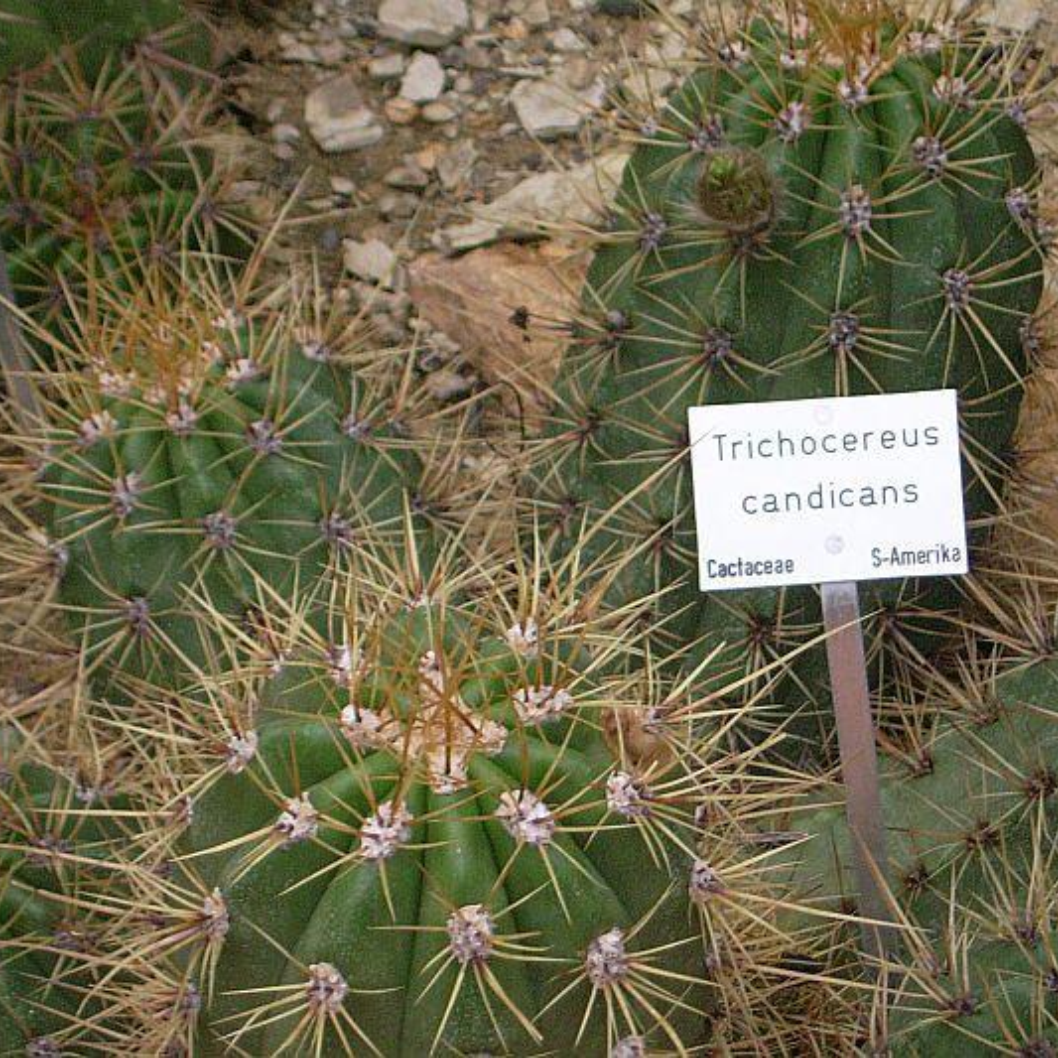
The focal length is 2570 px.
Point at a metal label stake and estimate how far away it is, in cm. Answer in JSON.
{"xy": [834, 544], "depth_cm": 93.0}
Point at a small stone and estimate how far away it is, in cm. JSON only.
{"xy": [558, 199], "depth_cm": 131.1}
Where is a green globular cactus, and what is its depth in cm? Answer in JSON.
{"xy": [431, 840], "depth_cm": 77.2}
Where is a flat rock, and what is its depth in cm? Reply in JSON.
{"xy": [495, 304], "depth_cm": 127.7}
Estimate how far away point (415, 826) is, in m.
0.771
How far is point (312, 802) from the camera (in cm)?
77.7
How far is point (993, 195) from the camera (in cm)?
97.7
